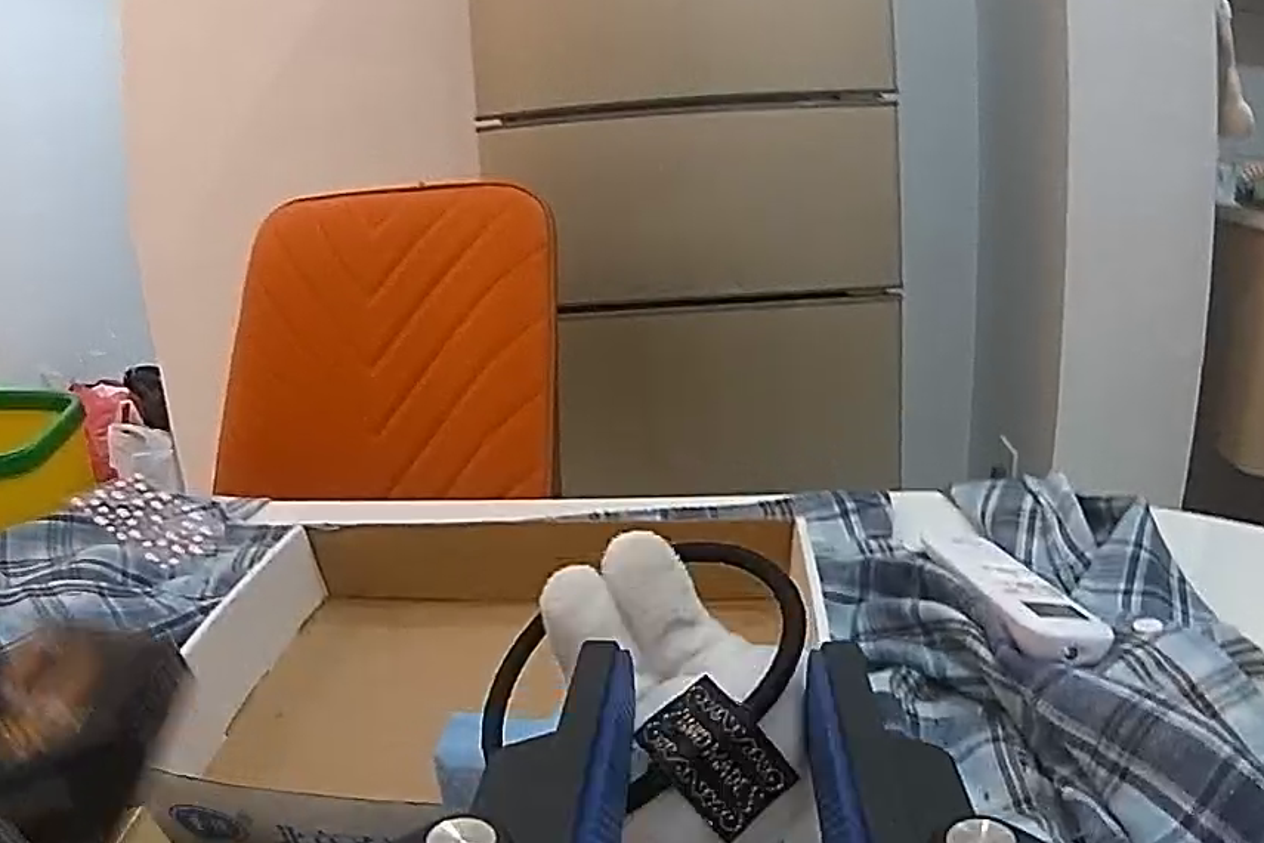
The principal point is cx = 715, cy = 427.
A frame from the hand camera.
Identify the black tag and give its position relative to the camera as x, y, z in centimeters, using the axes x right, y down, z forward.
(-0.1, 4.3, 11.7)
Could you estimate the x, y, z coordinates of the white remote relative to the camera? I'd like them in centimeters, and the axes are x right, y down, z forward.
(12.0, 6.9, 32.8)
